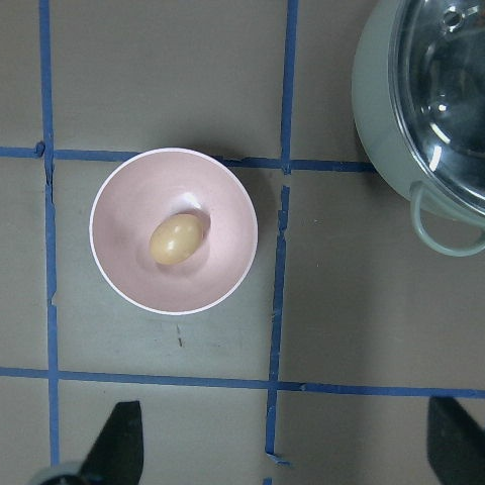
(1) In the camera image, which side of the gripper is the pink bowl @ (160, 184) on: left or right?
A) left
B) right
Solution: A) left
(2) Will the fingertips stop short of the egg if the gripper is pushed forward 50 cm?
A) Yes
B) No
Solution: B) No
(3) If we want the gripper closer to the egg, do we nudge it right or left?
A) right
B) left
Solution: B) left
